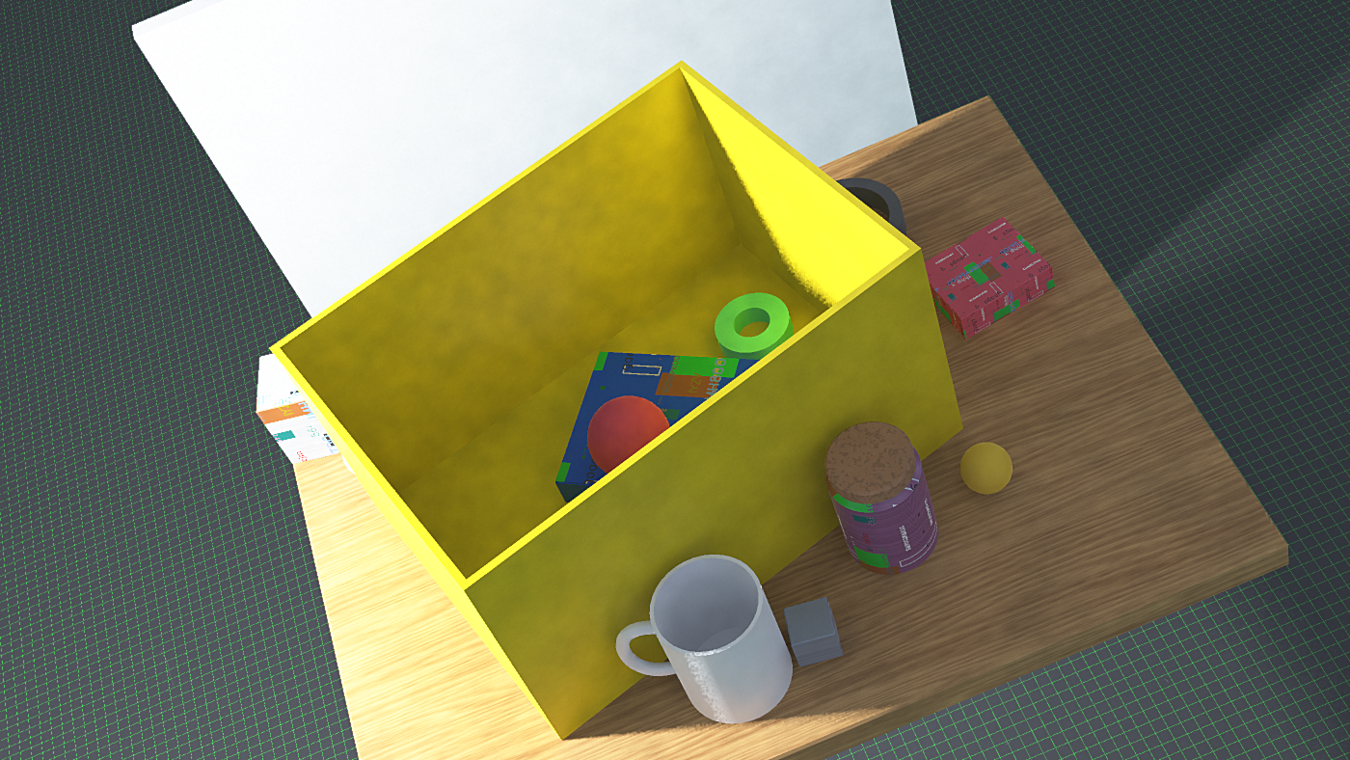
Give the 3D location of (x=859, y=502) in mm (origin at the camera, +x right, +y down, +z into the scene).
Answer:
(133, 89, 1370)

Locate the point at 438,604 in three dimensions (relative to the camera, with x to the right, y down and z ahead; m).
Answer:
(-0.192, 0.182, 1.536)

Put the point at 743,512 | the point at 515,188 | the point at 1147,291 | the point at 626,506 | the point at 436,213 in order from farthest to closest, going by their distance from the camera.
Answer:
the point at 1147,291
the point at 436,213
the point at 515,188
the point at 743,512
the point at 626,506

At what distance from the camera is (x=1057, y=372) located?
1.519m

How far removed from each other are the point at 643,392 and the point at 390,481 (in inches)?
9.01

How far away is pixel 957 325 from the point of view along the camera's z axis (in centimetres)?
156.1

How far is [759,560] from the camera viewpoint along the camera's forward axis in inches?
56.98

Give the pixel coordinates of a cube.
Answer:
(813, 632)

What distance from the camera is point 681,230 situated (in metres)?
1.632

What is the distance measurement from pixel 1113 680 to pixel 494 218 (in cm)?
119.9

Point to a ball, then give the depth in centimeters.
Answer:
(985,468), 143.7 centimeters

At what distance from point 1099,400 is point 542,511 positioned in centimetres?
45.8

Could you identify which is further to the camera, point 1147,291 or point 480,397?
point 1147,291

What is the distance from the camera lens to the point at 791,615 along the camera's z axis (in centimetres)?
140.5

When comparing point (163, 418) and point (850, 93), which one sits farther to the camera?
point (163, 418)

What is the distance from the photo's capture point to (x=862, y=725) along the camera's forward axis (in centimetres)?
137.8

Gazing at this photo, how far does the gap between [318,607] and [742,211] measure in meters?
1.333

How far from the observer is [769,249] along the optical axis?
64.04 inches

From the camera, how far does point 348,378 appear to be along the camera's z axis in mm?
1505
